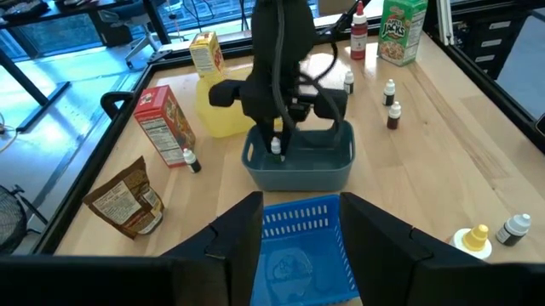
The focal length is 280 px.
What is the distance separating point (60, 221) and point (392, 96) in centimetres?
58.6

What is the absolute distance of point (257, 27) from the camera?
0.257 metres

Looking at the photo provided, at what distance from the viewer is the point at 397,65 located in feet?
1.935

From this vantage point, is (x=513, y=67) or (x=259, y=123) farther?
(x=513, y=67)

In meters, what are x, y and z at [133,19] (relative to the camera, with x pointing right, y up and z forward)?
(-1.371, 1.324, 2.637)

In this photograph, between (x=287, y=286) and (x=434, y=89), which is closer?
(x=287, y=286)

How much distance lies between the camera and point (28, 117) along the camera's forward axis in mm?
2511

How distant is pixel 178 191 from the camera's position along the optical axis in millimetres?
444

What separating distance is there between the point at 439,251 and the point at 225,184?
1.302 feet

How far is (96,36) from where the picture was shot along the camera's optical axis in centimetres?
337.5

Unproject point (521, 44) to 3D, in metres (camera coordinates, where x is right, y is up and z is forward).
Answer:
(1.859, 0.840, 2.058)

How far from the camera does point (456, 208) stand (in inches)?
13.68

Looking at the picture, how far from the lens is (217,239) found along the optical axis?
6.6 centimetres

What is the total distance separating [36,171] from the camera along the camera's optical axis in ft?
6.609

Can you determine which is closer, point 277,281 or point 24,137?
point 277,281

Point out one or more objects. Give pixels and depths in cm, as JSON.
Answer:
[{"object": "blue tray", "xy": [303, 229], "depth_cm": 35.0}]

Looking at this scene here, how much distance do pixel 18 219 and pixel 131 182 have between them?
1.528m

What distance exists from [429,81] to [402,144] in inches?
7.63
